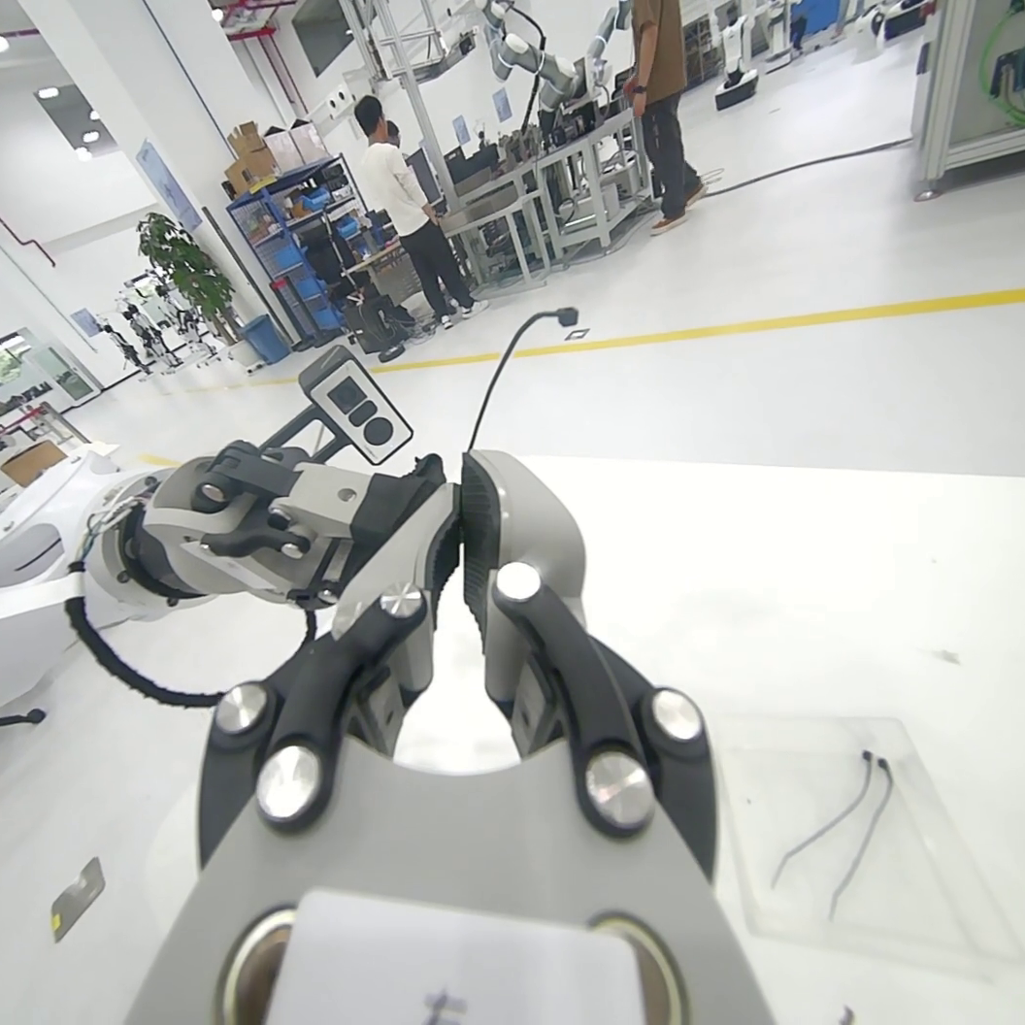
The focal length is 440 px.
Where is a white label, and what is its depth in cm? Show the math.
Location: (363, 959)
Edges: (284, 957), (634, 957)
Apparent span = 634 − 284 = 350 px
Actual span ≈ 3.5 cm
Distance = focal length × actual span ÷ apparent span = 440 × 3.5 ÷ 350 = 4.4 cm
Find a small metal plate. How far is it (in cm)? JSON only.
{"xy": [74, 902], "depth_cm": 115.4}
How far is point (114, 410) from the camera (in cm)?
565.4
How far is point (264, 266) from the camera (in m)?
4.689
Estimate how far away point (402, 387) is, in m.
3.094
